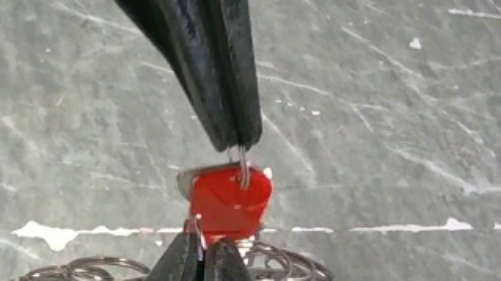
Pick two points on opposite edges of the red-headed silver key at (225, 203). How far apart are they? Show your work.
Physical size ≈ 2.0 cm
Edge pixels: (189, 209), (269, 197)
Size in the image = √((269 - 189)² + (209 - 197)²) = 81 px
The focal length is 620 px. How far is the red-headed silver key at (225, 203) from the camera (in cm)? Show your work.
Distance from the camera = focal length · physical size / size in the image = 620 · 2.0 / 81 = 15.3 cm
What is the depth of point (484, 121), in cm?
52.2
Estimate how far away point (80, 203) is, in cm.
40.7
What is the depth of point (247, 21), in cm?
13.6
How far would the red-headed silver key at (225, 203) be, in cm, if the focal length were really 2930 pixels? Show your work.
Distance from the camera = focal length · physical size / size in the image = 2930 · 2.0 / 81 = 72.3 cm
